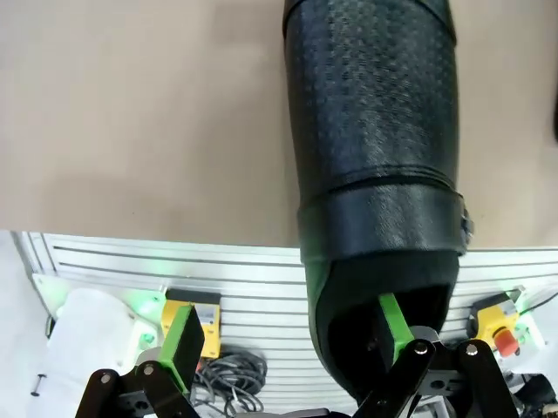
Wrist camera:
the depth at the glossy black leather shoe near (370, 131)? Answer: The depth is 0.101 metres.
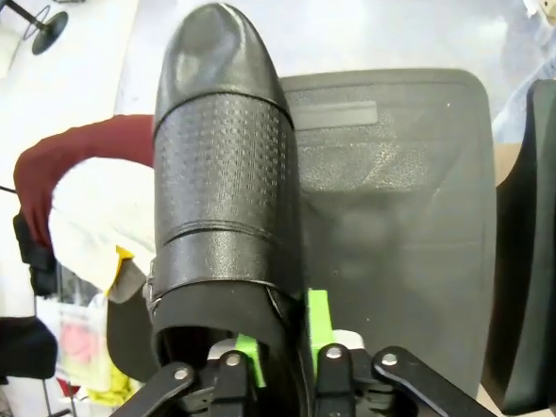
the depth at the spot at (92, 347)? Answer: The depth is 1.105 metres.
